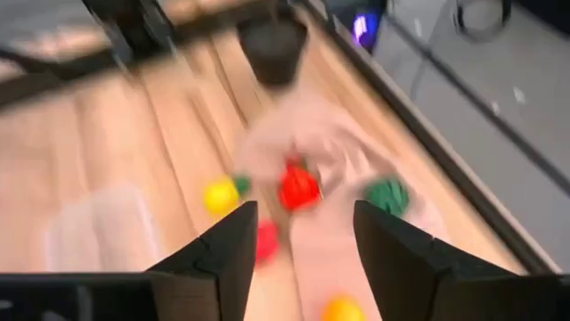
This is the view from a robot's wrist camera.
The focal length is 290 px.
1. Robot, how far forward along the gripper's axis is the beige cloth at [309, 127] from your fingertips?
Options: 179 mm | 258 mm | 373 mm
373 mm
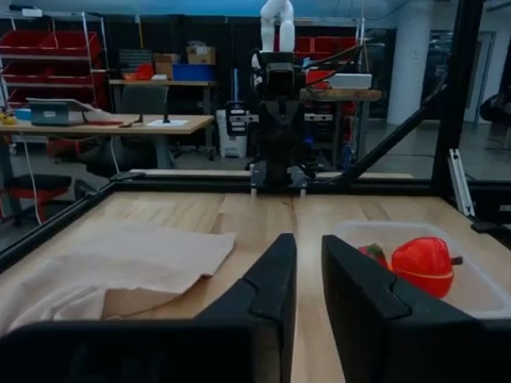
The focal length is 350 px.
2. Robot, how far forward along the gripper's axis is the beige cloth at [130, 265] from your fingertips?
Options: 35 mm | 143 mm | 70 mm | 290 mm
290 mm
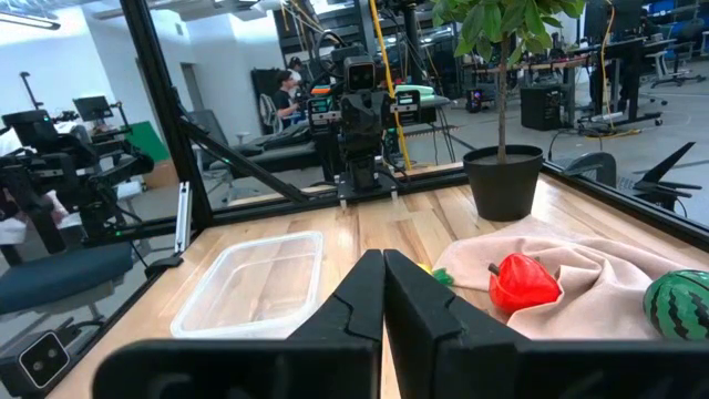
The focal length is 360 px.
3. Robot, how far forward along the gripper's axis is the green leaf at [535, 26] from your fingertips?
Options: 179 mm | 379 mm
379 mm
